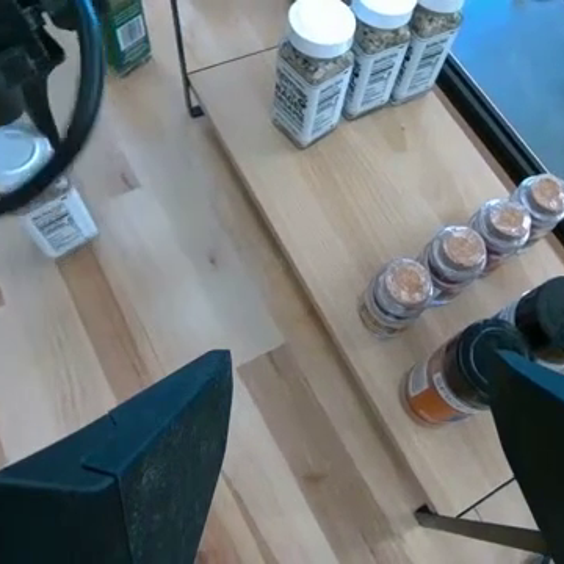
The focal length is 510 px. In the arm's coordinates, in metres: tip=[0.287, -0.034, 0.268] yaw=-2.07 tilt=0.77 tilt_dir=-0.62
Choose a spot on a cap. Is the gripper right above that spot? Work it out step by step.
Cap: pixel (317, 33)
Spot straight below the gripper: (284, 461)
Error right in the image ≈ 0.006 m
Error up in the image ≈ 0.253 m
Image right, in the arm's axes = (cos(yaw), sin(yaw)) = (cos(-2.07), sin(-2.07)) = (-0.479, -0.878)
Image up, in the arm's axes = (-sin(yaw), cos(yaw)) = (0.878, -0.479)
Move = error right · image right + error up · image up = 0.006 · (-0.479, -0.878) + 0.253 · (0.878, -0.479) = (0.219, -0.126) m
New position = tip + move = (0.287, -0.034) + (0.219, -0.126) = (0.506, -0.160) m
Length of the move = √(0.219² + (-0.126)²) = 0.253 m
Lined up (within 0.02 m)? 0.253 ≥ 0.02, so no
